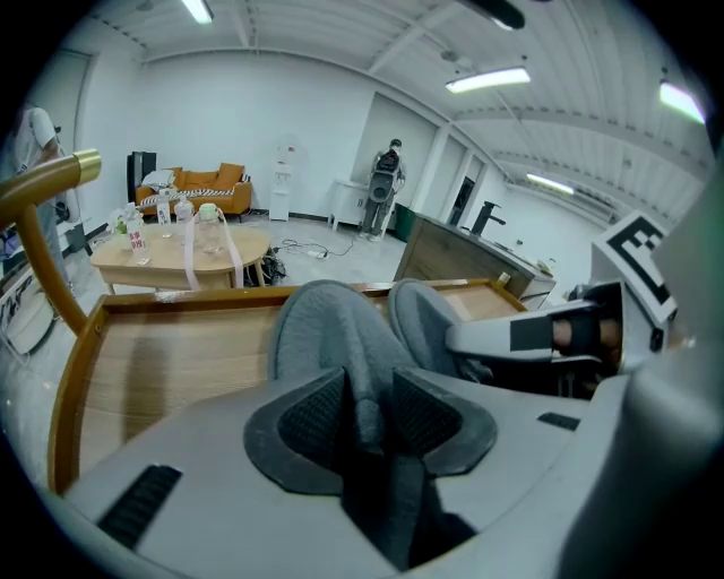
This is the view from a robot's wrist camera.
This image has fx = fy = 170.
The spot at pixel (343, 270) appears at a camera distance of 1.61 meters.
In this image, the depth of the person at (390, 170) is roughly 2.14 meters.
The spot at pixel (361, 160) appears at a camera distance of 2.56 meters.
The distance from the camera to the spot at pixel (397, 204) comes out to 3.05 meters.
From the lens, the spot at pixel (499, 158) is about 2.87 meters away.
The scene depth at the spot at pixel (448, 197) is 3.63 meters.
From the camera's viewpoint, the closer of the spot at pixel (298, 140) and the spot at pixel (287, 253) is the spot at pixel (287, 253).
